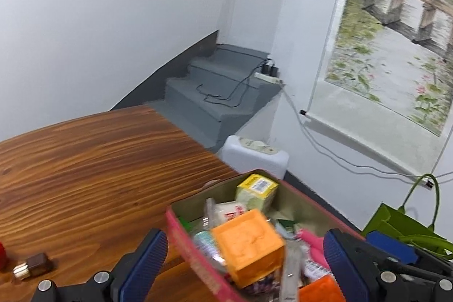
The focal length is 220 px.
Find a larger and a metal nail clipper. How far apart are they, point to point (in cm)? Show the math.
Larger: pixel (246, 249), depth ~ 19.8 cm
Metal nail clipper: pixel (290, 291), depth ~ 18.9 cm
Gap in the image plane ~ 5.9 cm
Depth gap = 19.8 - 18.9 = 0.9 cm
Distance = sqrt(gap in the image plane**2 + depth gap**2) = sqrt(5.9**2 + 0.9**2) = 6.0 cm
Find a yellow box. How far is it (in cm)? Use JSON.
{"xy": [256, 191], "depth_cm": 32.0}
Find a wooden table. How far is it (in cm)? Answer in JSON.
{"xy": [70, 175], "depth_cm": 34.1}
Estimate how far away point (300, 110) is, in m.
1.253
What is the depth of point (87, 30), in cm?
109.6
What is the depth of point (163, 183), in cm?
38.6
